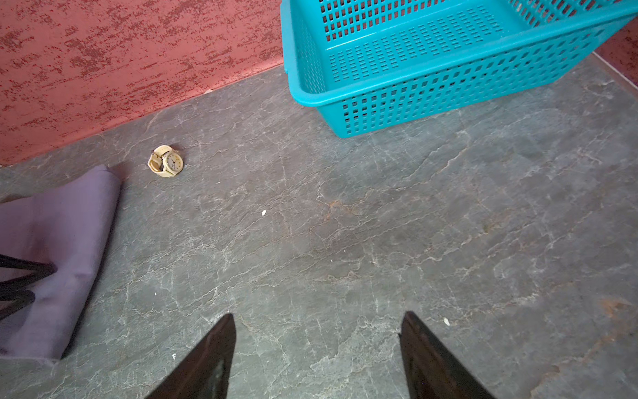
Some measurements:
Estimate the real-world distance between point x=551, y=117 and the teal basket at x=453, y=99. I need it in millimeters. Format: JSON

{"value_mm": 113}

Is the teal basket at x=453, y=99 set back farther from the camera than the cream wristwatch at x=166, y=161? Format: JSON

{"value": false}

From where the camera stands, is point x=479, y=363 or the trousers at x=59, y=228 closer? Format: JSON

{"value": "point x=479, y=363"}

